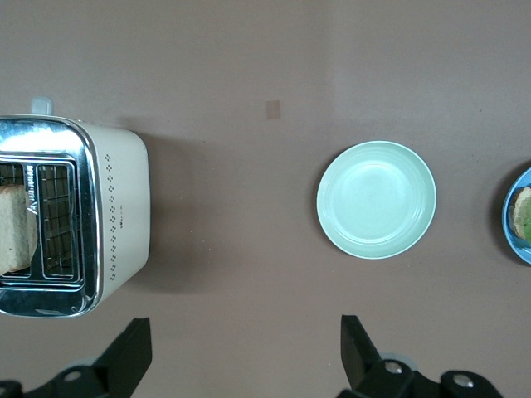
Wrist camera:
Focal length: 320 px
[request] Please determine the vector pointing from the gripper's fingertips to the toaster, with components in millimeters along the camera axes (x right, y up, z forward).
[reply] (-206, 98, 206)
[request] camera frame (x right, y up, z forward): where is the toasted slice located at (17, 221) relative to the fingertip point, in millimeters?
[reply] (-288, 39, 216)
